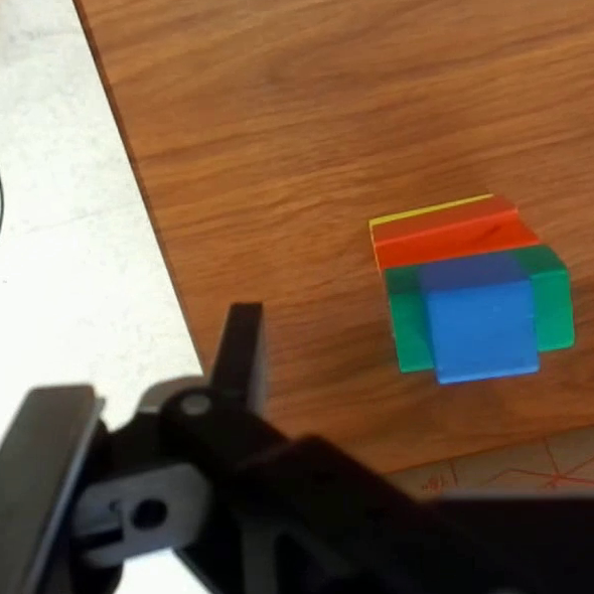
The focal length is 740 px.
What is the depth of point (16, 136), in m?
1.105
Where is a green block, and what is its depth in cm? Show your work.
Pixel: (538, 258)
Opposite edges: (536, 246), (563, 349)
Size in pixels = sqrt((563 - 536)**2 + (349 - 246)**2) = 106 px
Real size ~ 3.7 cm
Depth = focal length * real size / size in pixels = 740 * 3.7 / 106 = 25.8 cm
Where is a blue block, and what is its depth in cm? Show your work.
Pixel: (475, 288)
Opposite edges: (428, 326), (533, 309)
Size in pixels = sqrt((533 - 428)**2 + (326 - 309)**2) = 106 px
Real size ~ 3.4 cm
Depth = focal length * real size / size in pixels = 740 * 3.4 / 106 = 23.7 cm
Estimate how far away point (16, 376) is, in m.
1.206
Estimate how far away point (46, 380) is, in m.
1.208
